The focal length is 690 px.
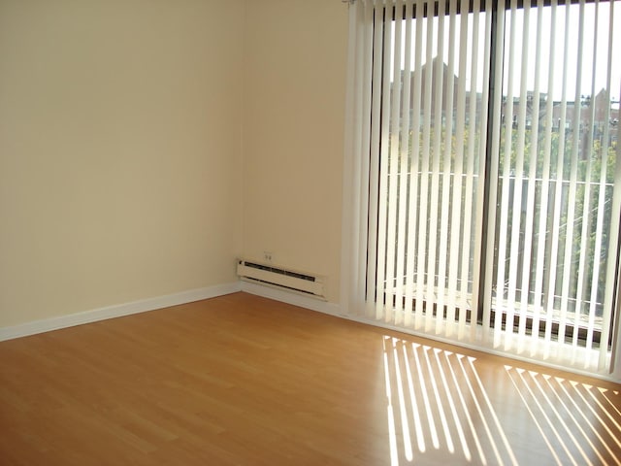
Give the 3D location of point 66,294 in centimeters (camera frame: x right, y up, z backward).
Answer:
(-174, -44, -495)

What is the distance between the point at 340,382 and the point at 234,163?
254 centimetres

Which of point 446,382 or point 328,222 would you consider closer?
point 446,382

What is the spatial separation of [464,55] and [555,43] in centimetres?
60

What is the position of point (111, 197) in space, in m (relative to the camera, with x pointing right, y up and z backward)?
(-1.47, 0.26, -5.11)

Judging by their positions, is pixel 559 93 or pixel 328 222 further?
pixel 328 222

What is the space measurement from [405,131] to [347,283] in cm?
126

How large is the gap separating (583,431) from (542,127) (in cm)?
182

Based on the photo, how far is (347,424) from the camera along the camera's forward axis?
353 centimetres

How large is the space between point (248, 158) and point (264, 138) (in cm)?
26

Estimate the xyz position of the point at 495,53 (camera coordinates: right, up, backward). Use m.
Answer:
(1.18, 1.15, -4.43)

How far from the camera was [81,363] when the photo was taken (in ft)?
14.0

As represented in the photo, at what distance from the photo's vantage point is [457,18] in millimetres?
4559

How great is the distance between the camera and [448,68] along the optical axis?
4602 millimetres

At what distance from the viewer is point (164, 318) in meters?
5.26

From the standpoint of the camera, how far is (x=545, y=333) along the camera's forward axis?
14.4 ft

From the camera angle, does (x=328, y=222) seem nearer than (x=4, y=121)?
No

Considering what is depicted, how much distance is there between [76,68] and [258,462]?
121 inches

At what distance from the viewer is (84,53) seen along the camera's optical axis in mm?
4828

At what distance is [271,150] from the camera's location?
5793mm

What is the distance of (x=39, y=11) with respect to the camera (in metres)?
4.55
